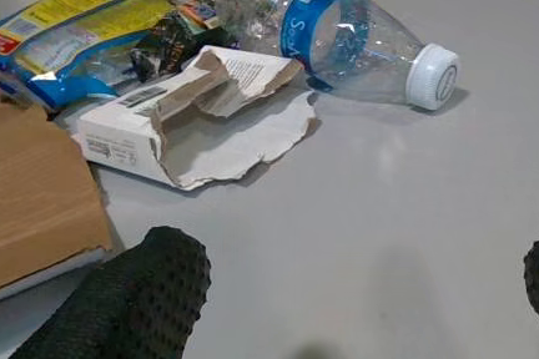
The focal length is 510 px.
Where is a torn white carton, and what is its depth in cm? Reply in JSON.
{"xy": [179, 131], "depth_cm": 26.2}
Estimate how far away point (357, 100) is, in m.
0.285
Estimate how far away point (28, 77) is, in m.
0.310
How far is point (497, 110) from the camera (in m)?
0.255
